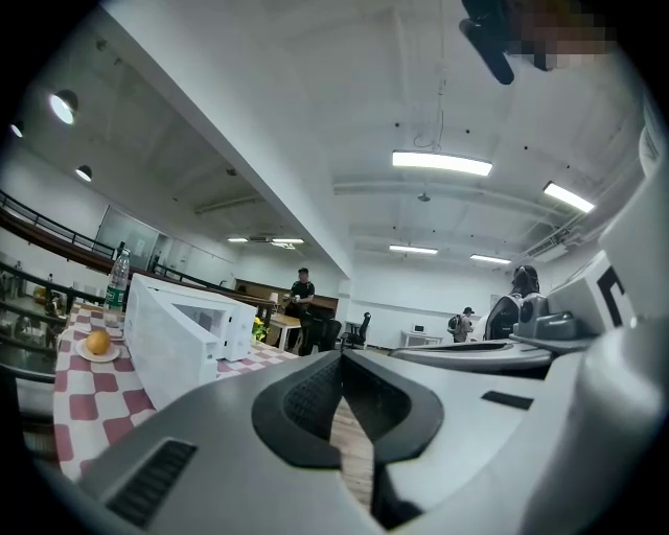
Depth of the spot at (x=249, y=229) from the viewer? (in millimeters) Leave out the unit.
5272
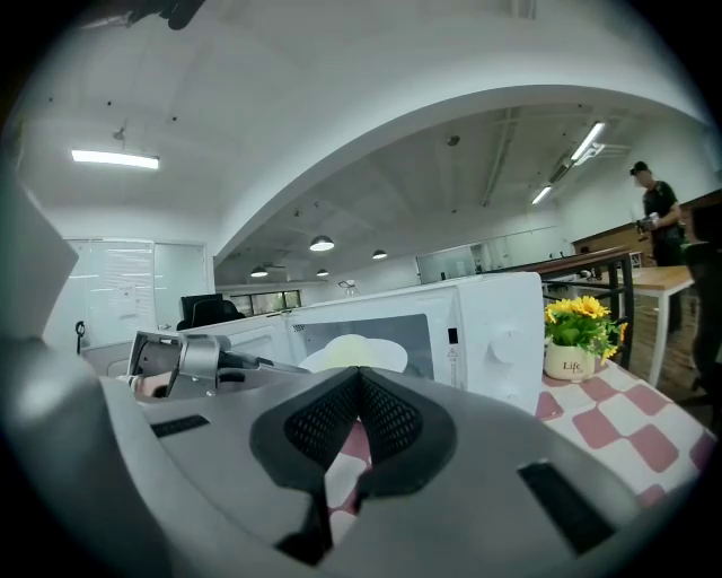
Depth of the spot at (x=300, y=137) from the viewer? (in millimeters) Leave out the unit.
1308
